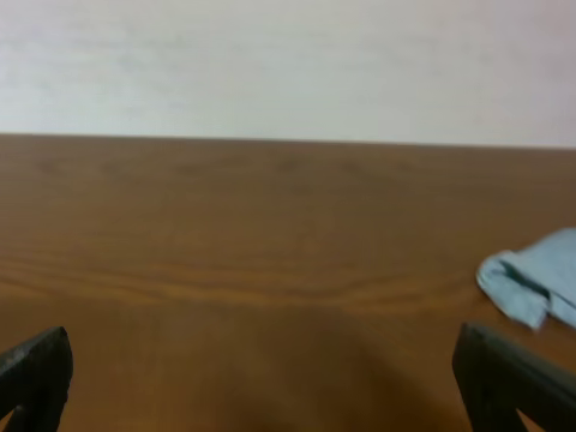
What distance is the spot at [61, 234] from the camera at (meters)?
0.388

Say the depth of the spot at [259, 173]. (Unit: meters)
0.517

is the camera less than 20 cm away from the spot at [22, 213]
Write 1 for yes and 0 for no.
0

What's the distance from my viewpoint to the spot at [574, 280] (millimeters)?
342

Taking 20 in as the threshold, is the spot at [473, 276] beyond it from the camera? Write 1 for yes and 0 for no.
0

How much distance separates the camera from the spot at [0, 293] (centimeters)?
31.6

